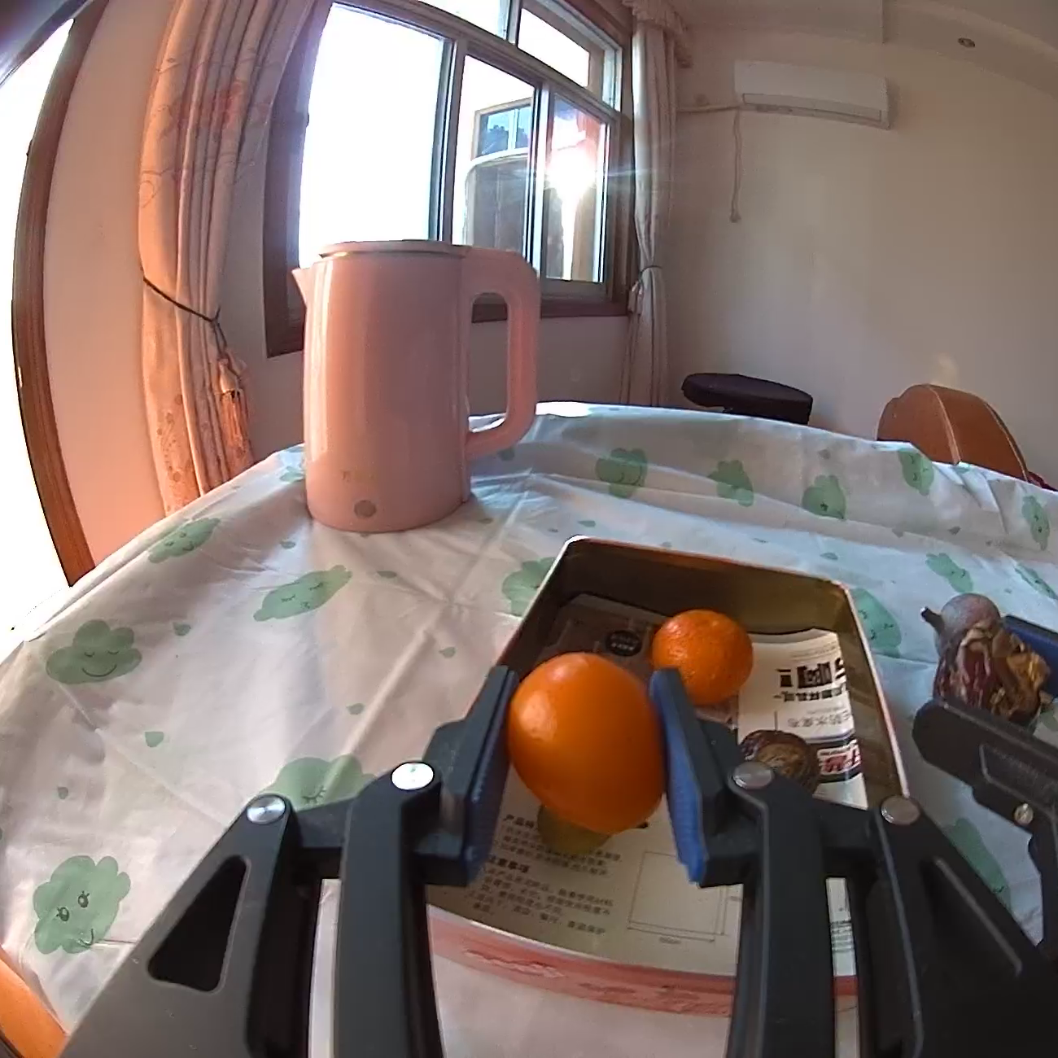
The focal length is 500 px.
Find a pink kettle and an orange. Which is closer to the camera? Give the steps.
Pink kettle: at (391, 442), depth ≈ 33.2 cm
Orange: at (581, 721), depth ≈ 9.2 cm
Compare the depths: 9.2 < 33.2
Answer: orange
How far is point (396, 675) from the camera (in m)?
0.222
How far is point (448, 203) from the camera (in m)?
1.148
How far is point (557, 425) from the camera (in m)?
0.446
